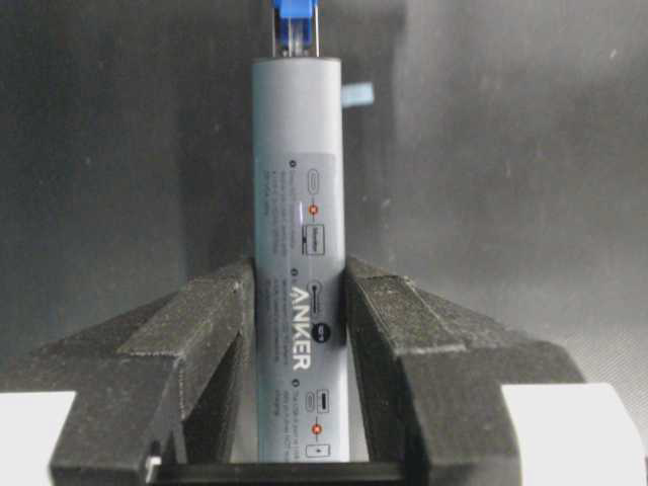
1. What's the distance to the point at (646,317) from the camera position?
6.9 inches
